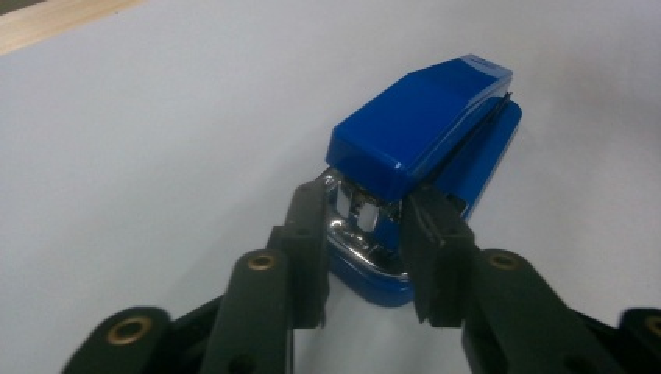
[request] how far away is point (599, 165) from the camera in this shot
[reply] 17.2 centimetres
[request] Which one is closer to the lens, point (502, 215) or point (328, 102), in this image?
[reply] point (502, 215)
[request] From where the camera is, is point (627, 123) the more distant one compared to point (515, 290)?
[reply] yes
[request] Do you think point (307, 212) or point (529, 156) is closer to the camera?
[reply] point (307, 212)
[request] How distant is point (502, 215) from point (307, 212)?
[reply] 10.5 centimetres
